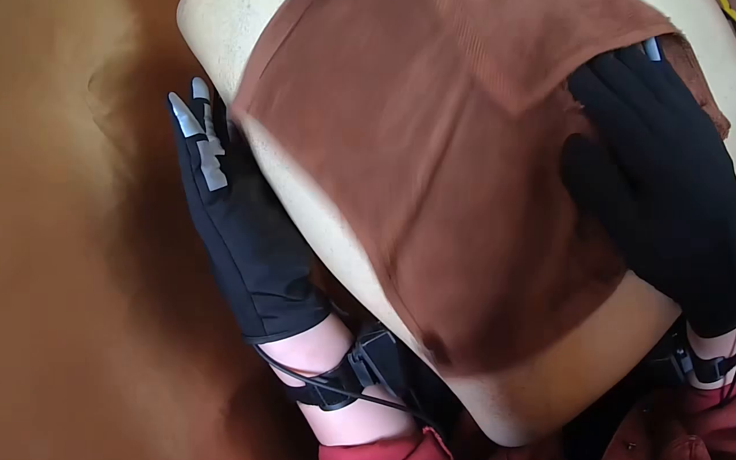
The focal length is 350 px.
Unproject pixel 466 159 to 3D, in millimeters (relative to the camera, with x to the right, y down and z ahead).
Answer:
(57, -41, 197)

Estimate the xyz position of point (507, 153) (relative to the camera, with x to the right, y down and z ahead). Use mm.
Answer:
(80, -44, 188)

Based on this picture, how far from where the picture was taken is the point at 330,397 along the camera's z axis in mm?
255

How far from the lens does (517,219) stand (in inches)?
7.39

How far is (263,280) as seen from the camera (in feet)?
0.734

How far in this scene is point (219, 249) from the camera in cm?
21.1

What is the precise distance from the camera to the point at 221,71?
0.792ft

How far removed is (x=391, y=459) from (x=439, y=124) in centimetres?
26.5

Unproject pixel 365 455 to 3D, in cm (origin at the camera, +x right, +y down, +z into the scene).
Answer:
(0.1, 19.3, 25.8)

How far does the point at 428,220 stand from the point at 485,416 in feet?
0.548

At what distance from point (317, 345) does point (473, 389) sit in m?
0.121

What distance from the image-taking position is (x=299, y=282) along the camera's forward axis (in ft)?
0.803

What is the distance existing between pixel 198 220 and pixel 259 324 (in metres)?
0.084

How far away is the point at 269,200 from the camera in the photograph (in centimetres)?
25.0

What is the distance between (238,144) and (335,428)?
0.252 meters

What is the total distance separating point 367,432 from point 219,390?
131 millimetres

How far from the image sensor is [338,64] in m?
0.200

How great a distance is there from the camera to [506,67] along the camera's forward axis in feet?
0.580
